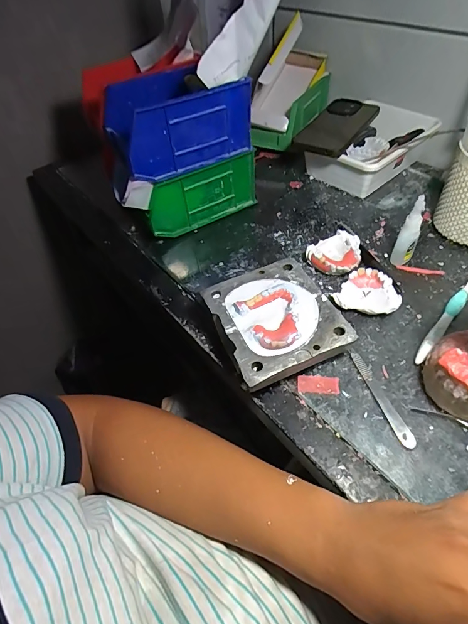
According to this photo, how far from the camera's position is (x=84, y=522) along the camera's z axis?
22.8 centimetres

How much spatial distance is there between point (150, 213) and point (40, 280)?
0.532m

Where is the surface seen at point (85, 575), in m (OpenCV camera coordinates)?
(-0.085, 0.150, 0.204)

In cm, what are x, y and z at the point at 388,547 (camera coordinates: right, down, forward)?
(9.8, 14.9, 22.7)

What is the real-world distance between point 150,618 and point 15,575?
3.57 inches

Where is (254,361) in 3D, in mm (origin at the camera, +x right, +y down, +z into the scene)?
(19, 45, 330)

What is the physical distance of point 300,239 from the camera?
48.9 centimetres

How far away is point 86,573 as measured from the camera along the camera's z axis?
205 mm

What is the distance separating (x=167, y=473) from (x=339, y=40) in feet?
2.187

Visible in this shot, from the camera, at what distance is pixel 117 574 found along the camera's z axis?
220mm

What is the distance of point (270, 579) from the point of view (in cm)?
26.9

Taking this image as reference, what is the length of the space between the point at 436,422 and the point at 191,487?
222 mm

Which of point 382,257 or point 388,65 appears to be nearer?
point 382,257

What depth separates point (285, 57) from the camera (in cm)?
55.2

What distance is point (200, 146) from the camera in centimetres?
43.8

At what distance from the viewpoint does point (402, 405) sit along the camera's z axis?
1.088 feet

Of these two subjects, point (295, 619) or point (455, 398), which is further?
point (455, 398)

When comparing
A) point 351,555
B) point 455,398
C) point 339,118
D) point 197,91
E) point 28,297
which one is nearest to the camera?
point 351,555

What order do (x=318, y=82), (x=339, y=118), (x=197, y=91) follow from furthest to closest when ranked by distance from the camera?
(x=318, y=82) > (x=339, y=118) > (x=197, y=91)

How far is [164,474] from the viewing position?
295 millimetres

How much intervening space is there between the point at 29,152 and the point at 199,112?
562mm

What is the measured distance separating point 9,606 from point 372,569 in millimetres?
204

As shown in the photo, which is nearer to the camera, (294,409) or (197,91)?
(294,409)
